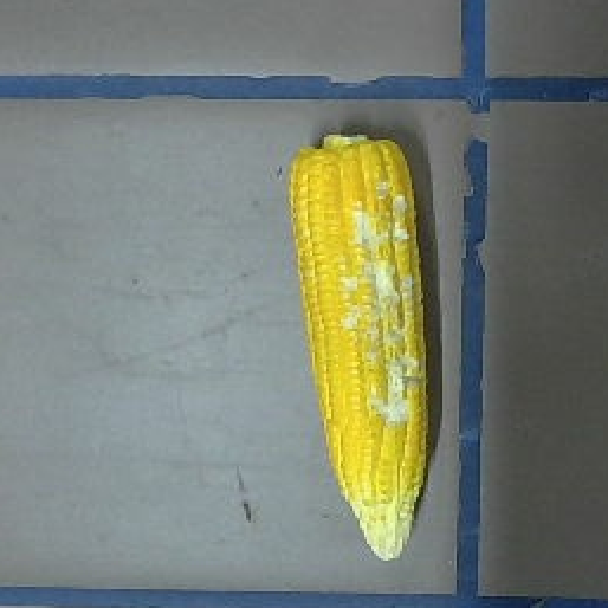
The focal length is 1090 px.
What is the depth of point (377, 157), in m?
0.453
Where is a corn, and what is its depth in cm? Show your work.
Pixel: (353, 185)
Opposite edges: (346, 139), (384, 558)
Apparent size = √((384 − 346)² + (558 − 139)²) = 421 px
True size ≈ 18.7 cm
Depth = focal length × true size ÷ apparent size = 1090 × 18.7 ÷ 421 = 48.4 cm
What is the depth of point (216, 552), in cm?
51.5
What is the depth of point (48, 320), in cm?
49.8
